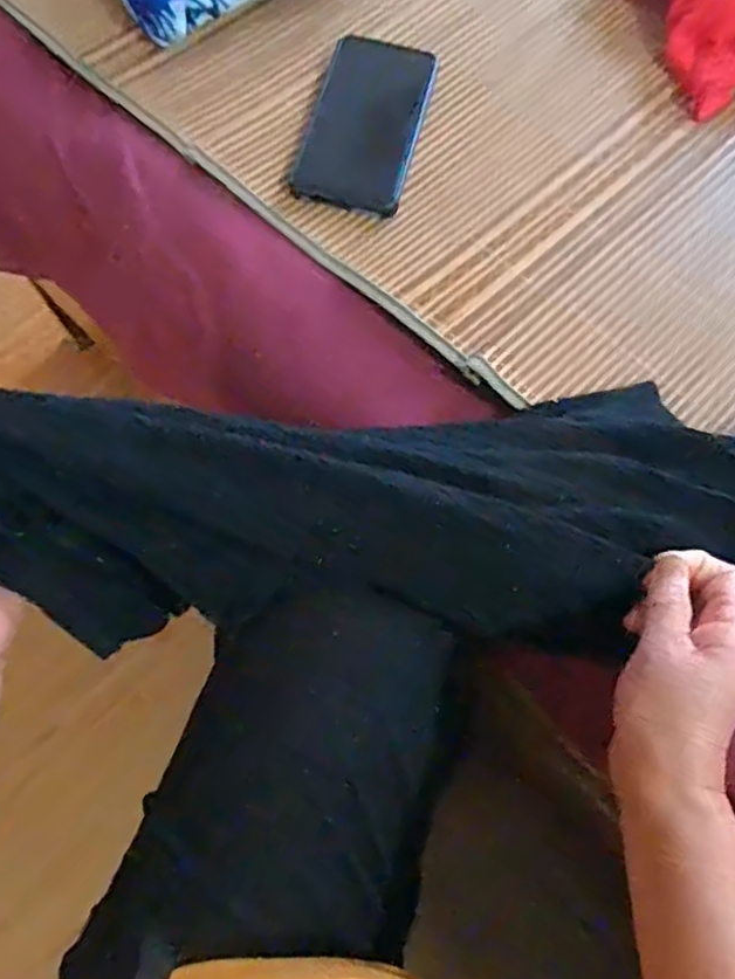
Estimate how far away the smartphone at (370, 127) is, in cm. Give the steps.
Edges: (389, 42), (339, 209)
Actual span across the view ≈ 12.7 cm
Span in the image = √((389 - 339)² + (209 - 42)²) = 174 px
Focal length ≈ 730 px
Depth = focal length · actual span / span in the image = 730 · 12.7 / 174 = 53.3 cm
